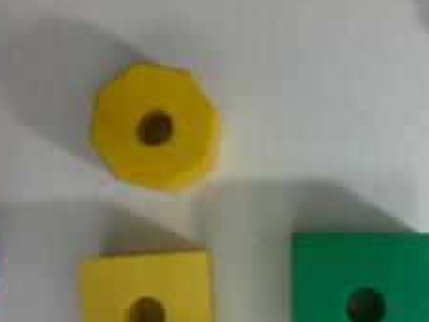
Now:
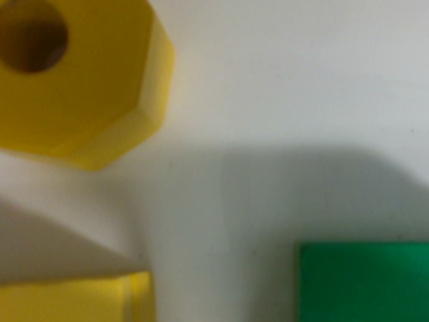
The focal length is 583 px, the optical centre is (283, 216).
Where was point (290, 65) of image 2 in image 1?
[289, 132]
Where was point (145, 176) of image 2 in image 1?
[206, 196]
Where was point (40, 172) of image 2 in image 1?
[147, 194]
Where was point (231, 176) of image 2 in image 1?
[254, 196]
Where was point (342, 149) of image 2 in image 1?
[318, 181]
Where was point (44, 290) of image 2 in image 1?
[160, 257]
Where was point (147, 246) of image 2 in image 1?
[207, 236]
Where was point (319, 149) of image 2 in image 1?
[305, 181]
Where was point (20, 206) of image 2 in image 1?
[135, 213]
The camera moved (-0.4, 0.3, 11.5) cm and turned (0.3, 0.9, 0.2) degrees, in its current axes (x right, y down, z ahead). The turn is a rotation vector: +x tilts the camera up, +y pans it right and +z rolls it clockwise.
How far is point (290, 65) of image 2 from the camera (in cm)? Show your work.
Match in image 1: (289, 132)
Lens distortion: small
Without the rotation = (289, 132) rotated by (-0.3, -0.9, -0.2) degrees = (280, 135)
Disparity in y = 135 - 65 = 70 px
Pixels from centre = 135 - 216 = -81 px
Depth = (focal length × move down - pixels from centre × move ahead) / disparity = (583 × 0.3 - (-81) × 11.5) / 70 = (174.9 - (-931.5)) / 70 = 1106.4 / 70 = 15.8 cm
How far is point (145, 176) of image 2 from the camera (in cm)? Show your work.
Match in image 1: (206, 196)
Lens distortion: small
Without the rotation = (206, 196) rotated by (-0.3, -0.9, -0.2) degrees = (197, 199)
Disparity in x = 197 - 145 = 52 px
Pixels from centre = 197 - 283 = -86 px
Depth = (focal length × move right - pixels from centre × move ahead) / disparity = (583 × (-0.4) - (-86) × 11.5) / 52 = (-233.2 - (-989)) / 52 = 755.8 / 52 = 14.5 cm
